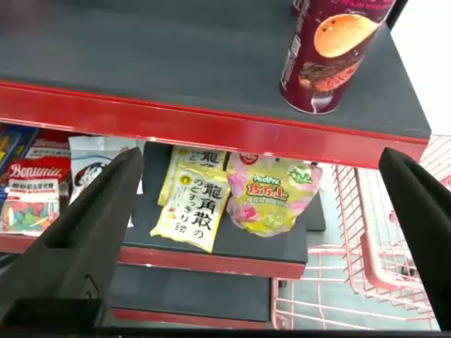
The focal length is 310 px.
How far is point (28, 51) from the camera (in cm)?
31.2
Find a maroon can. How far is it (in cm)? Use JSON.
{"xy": [337, 23], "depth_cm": 23.4}
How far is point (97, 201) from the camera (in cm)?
9.1
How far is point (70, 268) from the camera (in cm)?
7.1
